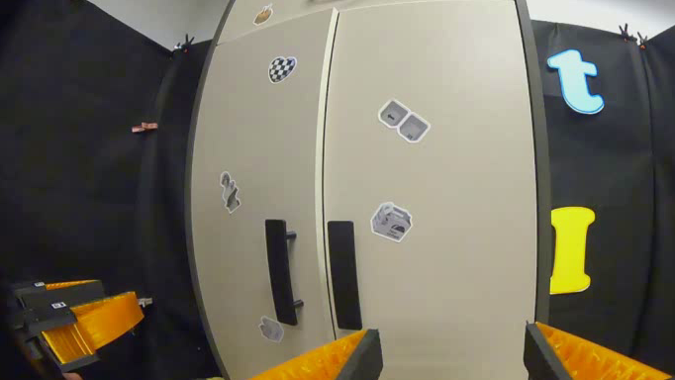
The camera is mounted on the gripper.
Looking at this photo, what's the depth of the point at column 326, row 78? Round it. Answer in a sentence. The range from the camera to the point at column 326, row 78 is 41 centimetres.
how far past the point at column 234, row 165 is the point at column 609, row 22, depth-wise
Round it. Answer in a sentence. The camera's distance to the point at column 609, row 22 is greater than its distance to the point at column 234, row 165 by 34 centimetres.
Calculate the distance from the point at column 609, row 22 to the point at column 326, row 78. Round it. Answer in a sentence. The point at column 609, row 22 and the point at column 326, row 78 sit about 135 centimetres from each other.
Find the depth of the point at column 350, row 307. Round it. Answer in a sentence. The distance between the lens and the point at column 350, row 307 is 36 centimetres.
